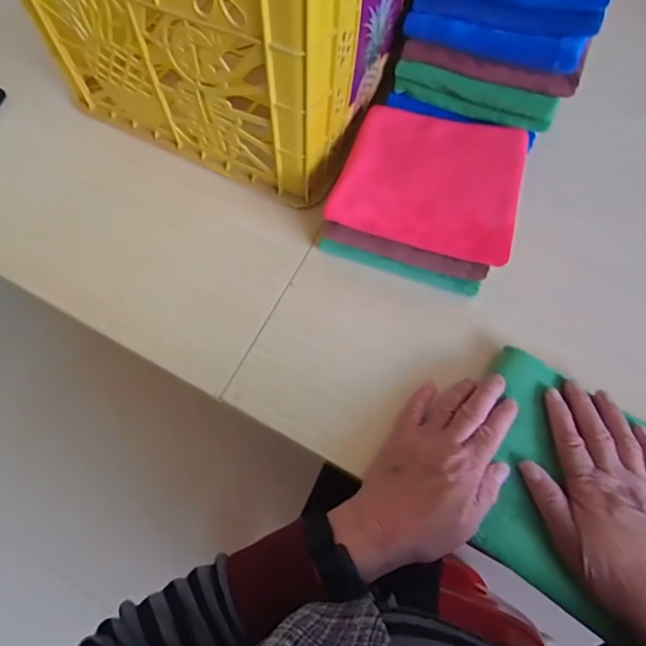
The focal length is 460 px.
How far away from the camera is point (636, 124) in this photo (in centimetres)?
79.0

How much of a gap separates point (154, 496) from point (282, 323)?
1.424m

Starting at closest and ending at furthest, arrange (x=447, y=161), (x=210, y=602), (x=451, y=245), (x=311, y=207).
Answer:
(x=210, y=602) < (x=451, y=245) < (x=447, y=161) < (x=311, y=207)

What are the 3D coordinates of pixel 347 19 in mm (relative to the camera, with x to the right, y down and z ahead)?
(20, -261, 366)

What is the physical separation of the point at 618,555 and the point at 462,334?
0.648 feet

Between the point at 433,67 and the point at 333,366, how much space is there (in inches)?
13.53

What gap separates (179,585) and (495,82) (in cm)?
53.9

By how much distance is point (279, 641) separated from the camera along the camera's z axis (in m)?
0.237

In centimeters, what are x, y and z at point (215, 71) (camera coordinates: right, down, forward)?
(-10.0, -23.5, 39.2)

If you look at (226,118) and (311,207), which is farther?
(311,207)

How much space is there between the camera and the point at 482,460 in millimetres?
383

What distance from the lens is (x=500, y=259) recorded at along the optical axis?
42.8 cm

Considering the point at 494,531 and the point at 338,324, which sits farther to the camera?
the point at 338,324

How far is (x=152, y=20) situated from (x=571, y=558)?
1.816ft

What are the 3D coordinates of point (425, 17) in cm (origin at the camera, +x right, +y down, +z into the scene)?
(10.4, -31.7, 45.0)

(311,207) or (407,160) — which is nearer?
(407,160)

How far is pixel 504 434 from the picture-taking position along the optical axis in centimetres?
39.7

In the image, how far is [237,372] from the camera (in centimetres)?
44.3

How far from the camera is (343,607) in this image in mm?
301

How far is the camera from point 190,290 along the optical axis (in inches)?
18.90

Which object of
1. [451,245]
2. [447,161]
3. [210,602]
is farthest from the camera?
[447,161]

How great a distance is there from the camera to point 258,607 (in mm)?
329

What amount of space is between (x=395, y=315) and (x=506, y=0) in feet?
1.025
